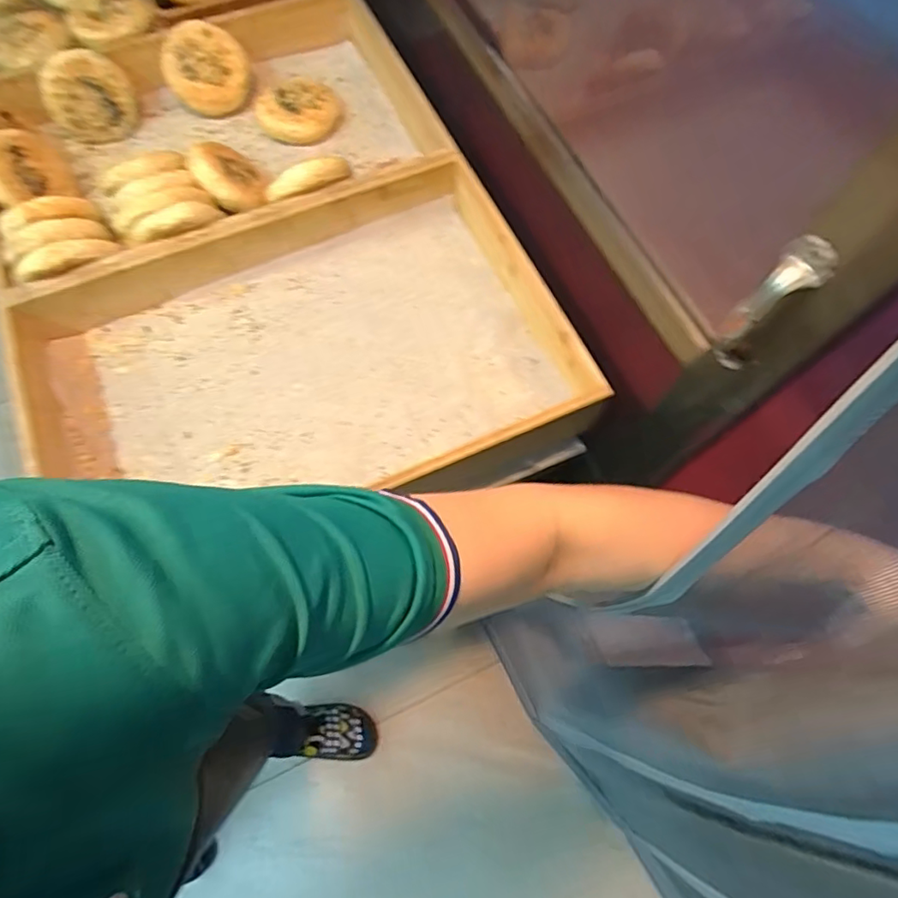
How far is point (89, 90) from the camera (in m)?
0.853
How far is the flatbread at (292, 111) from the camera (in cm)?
87.3
